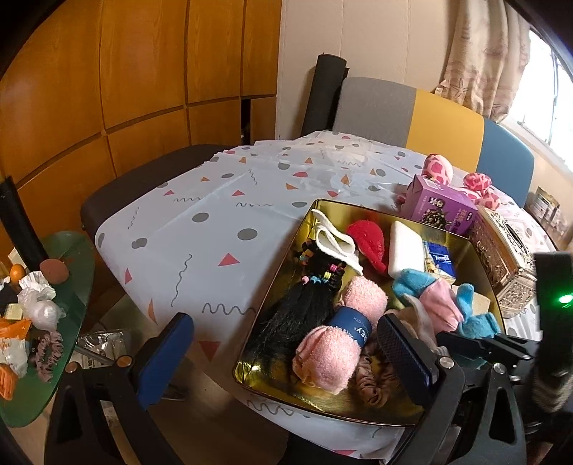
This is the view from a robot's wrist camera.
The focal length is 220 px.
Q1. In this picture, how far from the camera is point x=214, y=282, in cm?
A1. Depth: 26 centimeters.

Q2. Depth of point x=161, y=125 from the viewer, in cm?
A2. It's 70 centimeters away.

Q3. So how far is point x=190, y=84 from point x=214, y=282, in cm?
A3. Straight line: 92 centimeters.

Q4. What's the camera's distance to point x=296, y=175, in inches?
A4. That's 20 inches.

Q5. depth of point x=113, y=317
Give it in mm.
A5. Roughly 695 millimeters from the viewpoint.

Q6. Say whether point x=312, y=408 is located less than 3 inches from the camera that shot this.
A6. no

